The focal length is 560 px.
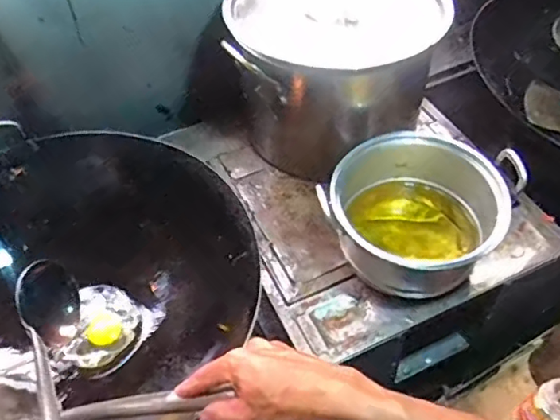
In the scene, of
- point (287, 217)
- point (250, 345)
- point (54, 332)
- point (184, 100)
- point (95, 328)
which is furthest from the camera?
point (184, 100)

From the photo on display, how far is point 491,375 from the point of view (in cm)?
74.9

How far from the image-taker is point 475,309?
3.246 ft

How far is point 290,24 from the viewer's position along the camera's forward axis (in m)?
0.794

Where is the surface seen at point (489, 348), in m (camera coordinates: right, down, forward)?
(0.376, 0.247, 1.004)

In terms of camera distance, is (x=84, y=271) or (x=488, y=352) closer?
(x=84, y=271)

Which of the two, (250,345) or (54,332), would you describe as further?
(54,332)

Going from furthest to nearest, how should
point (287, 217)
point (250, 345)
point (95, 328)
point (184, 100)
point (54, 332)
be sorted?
point (184, 100), point (287, 217), point (95, 328), point (54, 332), point (250, 345)

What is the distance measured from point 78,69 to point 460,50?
0.744 metres

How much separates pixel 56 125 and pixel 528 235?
74.1 centimetres

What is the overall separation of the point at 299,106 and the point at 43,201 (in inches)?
15.59

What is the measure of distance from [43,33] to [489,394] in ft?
2.662

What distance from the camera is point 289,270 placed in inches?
31.39

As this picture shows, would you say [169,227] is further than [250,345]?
Yes

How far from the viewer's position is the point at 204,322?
2.374 feet

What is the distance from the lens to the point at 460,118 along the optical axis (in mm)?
1044

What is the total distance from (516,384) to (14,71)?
2.748ft

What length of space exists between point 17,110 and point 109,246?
257 mm

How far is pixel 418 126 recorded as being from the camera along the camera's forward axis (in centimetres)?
97.0

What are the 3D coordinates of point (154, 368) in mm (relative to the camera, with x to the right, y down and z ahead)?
(-161, 204, 721)

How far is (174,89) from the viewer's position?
967 millimetres

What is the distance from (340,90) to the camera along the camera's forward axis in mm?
795

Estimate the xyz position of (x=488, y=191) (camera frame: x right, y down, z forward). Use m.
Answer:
(0.273, -0.025, 0.734)
